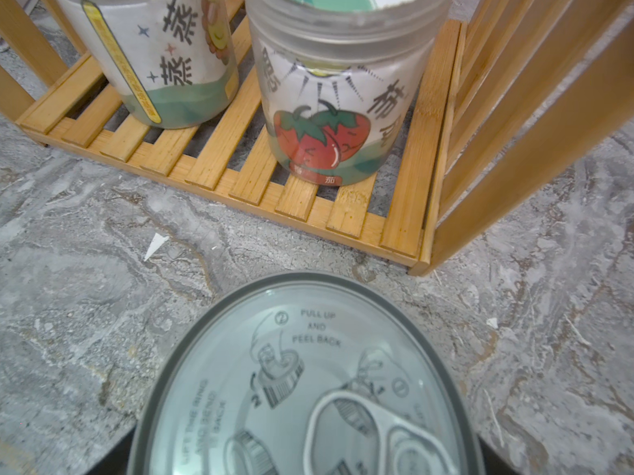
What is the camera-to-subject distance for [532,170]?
0.286ft

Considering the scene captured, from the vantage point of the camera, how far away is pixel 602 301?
169 millimetres

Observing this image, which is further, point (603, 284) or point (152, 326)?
point (603, 284)

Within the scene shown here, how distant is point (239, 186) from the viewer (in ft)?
0.539

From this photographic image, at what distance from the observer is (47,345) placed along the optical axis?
0.473 ft

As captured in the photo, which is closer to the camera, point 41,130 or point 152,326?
point 152,326

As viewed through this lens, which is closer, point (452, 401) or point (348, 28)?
point (452, 401)

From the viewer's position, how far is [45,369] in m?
0.140

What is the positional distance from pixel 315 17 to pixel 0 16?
0.214 m

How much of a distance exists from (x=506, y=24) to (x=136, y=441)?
226 mm

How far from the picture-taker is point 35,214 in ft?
0.573

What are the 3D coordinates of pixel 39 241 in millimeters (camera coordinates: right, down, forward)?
(-182, 3, 167)

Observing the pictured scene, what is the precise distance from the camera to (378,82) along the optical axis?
0.357 ft

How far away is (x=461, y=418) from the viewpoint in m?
0.068

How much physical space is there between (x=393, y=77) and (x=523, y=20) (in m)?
0.067

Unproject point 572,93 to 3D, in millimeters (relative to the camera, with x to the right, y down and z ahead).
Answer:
(67, -35, 75)

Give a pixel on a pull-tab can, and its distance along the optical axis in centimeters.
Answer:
(299,395), 7.0 centimeters

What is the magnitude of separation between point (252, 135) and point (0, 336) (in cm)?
18.9
